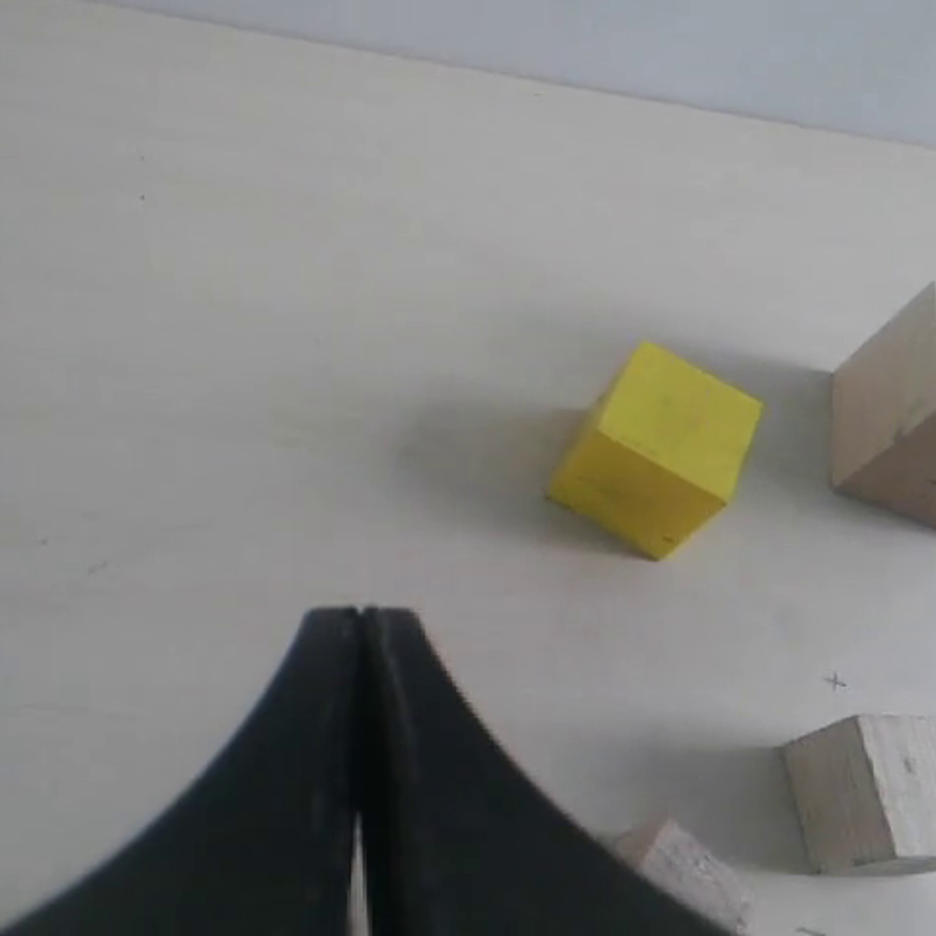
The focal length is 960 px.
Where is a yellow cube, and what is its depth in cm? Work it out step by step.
Pixel: (650, 468)
Endpoints: (615, 533), (707, 375)
Size in pixels = √((707 − 615)² + (533 − 375)²) = 183 px
Physical size ≈ 8.1 cm
Depth = focal length × physical size ÷ size in pixels = 960 × 8.1 ÷ 183 = 42.5 cm
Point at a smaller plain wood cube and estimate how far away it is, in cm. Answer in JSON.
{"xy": [660, 849], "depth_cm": 33.2}
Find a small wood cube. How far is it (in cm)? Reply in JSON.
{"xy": [890, 788], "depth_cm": 35.1}
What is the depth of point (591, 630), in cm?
41.6
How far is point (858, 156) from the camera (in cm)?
64.3
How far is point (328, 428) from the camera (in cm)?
44.1
